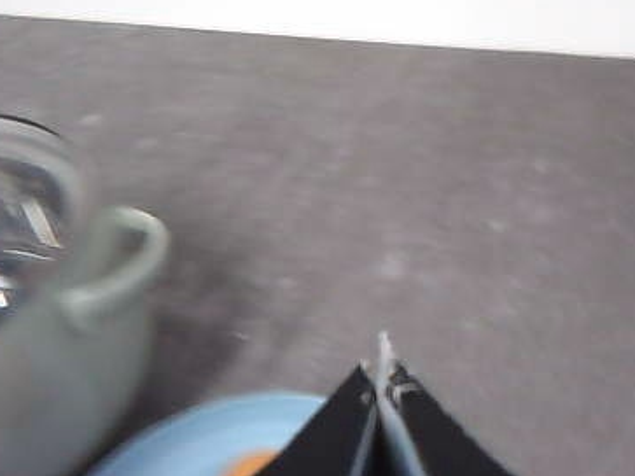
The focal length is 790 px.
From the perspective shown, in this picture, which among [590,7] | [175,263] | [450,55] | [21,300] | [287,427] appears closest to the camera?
[21,300]

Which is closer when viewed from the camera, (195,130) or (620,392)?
(620,392)

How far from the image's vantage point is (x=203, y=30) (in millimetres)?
890

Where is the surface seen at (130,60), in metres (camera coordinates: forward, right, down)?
(0.853, -0.197, -0.188)

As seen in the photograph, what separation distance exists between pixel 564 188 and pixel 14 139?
1.242ft

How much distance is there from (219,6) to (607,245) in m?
0.531

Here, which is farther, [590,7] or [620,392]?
[590,7]

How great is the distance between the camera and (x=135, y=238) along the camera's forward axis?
0.432m

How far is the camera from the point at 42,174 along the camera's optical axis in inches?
18.64

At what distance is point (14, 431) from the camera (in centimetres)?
38.2

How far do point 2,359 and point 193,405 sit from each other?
0.138 metres

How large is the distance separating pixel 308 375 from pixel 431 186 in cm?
20.2

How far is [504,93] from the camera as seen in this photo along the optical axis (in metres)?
0.703

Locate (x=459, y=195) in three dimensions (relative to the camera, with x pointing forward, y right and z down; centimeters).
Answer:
(59.6, 10.8, -3.3)

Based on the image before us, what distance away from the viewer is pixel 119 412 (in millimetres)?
435

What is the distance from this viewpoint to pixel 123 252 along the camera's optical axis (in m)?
0.420

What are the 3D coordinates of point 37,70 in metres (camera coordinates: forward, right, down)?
(0.855, -0.292, -0.175)

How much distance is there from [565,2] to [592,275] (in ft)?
1.080

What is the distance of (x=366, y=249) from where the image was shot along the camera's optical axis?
563mm

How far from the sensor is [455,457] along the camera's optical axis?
0.094 meters

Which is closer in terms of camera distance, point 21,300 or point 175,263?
point 21,300

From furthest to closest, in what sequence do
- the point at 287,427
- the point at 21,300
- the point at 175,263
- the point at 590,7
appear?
the point at 590,7 → the point at 175,263 → the point at 287,427 → the point at 21,300

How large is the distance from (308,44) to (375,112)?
16.9 cm
